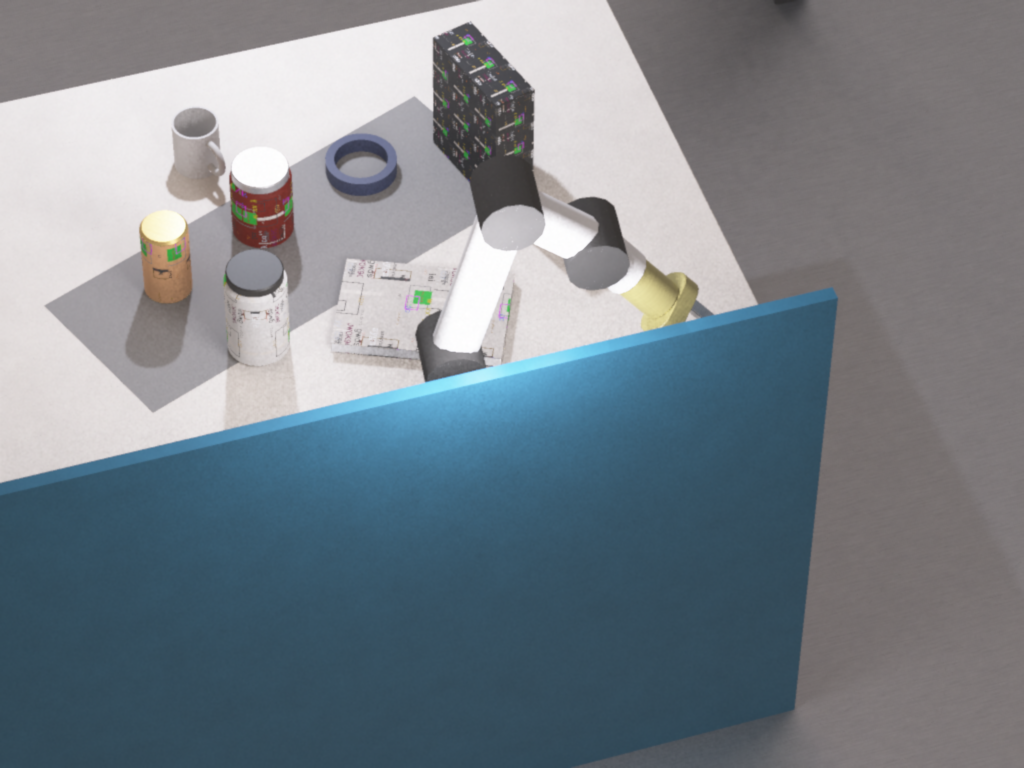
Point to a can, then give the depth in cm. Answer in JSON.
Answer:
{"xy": [165, 256], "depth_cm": 515.6}

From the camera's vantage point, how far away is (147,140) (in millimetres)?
5441

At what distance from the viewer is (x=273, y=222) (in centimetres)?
526.1

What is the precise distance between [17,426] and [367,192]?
626mm

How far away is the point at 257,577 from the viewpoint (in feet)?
16.285

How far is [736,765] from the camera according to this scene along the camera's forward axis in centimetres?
551.0

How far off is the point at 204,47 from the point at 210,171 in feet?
3.787

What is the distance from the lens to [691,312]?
4.976 meters

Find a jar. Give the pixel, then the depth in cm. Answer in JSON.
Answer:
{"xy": [261, 198], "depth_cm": 522.2}

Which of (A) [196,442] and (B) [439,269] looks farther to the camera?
(B) [439,269]

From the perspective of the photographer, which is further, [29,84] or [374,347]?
[29,84]

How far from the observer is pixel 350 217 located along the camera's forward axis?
210.36 inches

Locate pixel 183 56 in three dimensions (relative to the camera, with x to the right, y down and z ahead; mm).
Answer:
(-555, -553, 6481)

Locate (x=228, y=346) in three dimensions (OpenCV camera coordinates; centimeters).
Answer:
(-38.1, -5.0, 516.3)

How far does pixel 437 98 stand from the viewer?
17.596 ft

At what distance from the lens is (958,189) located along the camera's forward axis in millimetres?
6287

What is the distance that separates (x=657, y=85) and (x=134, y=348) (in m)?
1.543

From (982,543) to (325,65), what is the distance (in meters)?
1.228

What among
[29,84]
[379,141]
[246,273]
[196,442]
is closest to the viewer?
[196,442]
